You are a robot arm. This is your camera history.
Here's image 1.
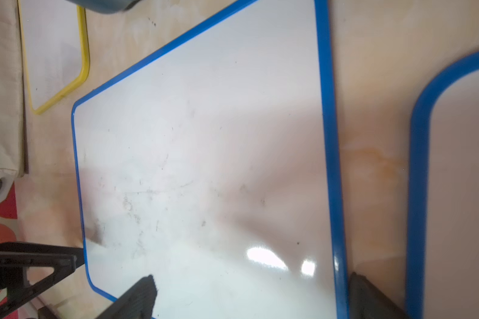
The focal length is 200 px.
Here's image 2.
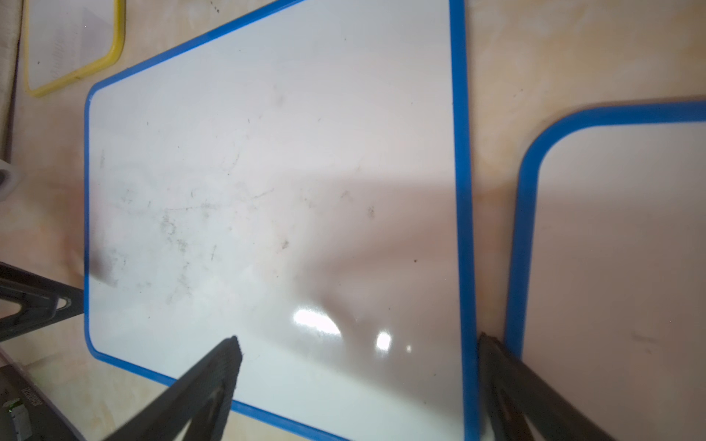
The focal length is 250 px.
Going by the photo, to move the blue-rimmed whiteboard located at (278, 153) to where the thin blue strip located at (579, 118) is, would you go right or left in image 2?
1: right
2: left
1
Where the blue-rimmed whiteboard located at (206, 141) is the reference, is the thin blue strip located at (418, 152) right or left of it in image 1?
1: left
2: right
2
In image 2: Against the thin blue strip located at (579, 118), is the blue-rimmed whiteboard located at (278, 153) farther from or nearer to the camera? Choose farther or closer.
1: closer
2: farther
2
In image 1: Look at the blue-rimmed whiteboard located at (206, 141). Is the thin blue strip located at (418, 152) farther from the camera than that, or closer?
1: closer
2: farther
1
